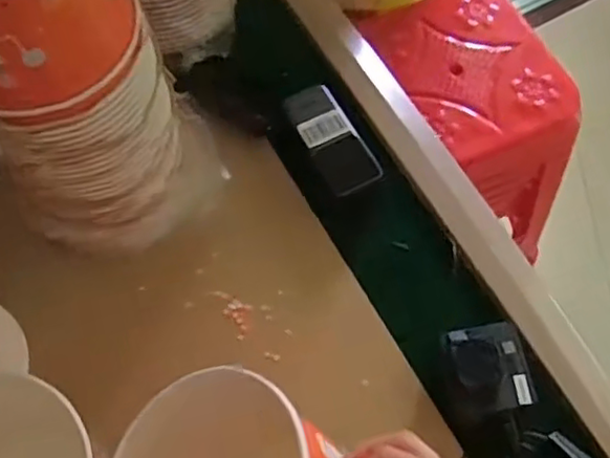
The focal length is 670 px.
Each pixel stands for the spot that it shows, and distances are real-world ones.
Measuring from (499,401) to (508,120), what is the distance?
0.486 meters

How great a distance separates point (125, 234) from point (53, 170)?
12.9cm

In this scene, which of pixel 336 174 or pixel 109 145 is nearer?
pixel 109 145

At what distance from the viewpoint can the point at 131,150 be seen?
58.7 centimetres

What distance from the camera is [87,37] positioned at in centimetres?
49.0

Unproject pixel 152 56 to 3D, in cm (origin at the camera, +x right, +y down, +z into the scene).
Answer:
(-12.8, -14.5, 57.8)

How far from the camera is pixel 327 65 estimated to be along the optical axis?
771 mm

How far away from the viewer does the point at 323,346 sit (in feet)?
2.050

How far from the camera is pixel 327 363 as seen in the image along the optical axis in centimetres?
61.8

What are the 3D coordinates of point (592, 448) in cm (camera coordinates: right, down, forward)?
(24.8, 18.9, 56.7)

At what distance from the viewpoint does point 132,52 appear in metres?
0.542

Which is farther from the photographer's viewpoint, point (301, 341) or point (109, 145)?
point (301, 341)

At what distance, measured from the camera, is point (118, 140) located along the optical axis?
57.2 centimetres

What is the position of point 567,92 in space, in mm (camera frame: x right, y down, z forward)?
(372, -192, 961)

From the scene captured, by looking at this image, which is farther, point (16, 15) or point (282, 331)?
point (282, 331)

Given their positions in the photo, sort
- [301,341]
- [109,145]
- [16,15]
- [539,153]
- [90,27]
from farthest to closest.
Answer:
1. [539,153]
2. [301,341]
3. [109,145]
4. [90,27]
5. [16,15]

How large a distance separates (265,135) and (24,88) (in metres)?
0.291

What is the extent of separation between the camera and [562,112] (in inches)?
37.18

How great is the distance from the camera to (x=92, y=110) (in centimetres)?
53.8

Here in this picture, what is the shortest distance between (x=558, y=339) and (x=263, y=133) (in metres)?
0.367

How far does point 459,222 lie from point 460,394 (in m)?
0.181

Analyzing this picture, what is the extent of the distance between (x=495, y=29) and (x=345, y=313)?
2.015ft

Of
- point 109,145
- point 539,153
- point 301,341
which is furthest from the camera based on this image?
point 539,153
